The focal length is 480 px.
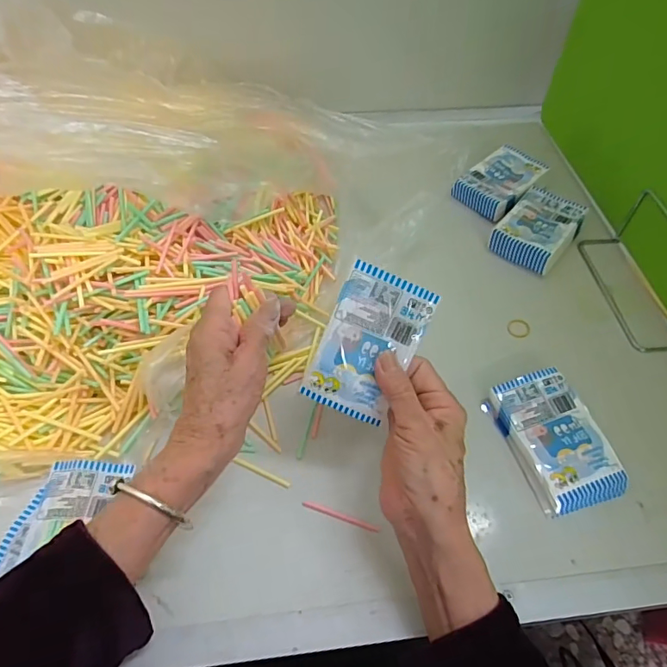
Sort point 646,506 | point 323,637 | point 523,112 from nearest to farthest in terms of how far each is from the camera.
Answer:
point 323,637, point 646,506, point 523,112

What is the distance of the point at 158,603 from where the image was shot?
335 millimetres

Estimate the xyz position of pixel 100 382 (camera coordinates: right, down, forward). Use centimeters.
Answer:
(-19.2, 4.0, 39.8)

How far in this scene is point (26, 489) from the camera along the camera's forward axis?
0.372 meters

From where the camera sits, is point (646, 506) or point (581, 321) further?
point (581, 321)

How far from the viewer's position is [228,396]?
298 millimetres

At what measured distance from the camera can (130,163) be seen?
390 millimetres

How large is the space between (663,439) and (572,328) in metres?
0.130

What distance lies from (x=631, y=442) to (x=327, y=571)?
28.1 centimetres

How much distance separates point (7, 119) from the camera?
0.336m

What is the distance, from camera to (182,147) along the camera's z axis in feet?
1.291

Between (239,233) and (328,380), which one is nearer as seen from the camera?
(328,380)

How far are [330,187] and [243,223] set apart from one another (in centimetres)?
13.8

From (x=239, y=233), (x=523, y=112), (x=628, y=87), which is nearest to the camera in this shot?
(x=239, y=233)

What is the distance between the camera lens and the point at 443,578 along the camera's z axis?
291 millimetres

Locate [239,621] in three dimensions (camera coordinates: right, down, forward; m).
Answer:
(-0.065, 0.199, 0.333)

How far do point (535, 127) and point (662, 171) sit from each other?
21.9cm

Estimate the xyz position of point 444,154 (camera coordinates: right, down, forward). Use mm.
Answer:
(101, -163, 441)

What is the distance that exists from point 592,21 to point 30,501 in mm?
743

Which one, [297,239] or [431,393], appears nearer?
[431,393]

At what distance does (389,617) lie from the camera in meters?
0.326

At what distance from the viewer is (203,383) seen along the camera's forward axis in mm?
300

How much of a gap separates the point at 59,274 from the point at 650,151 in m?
0.584
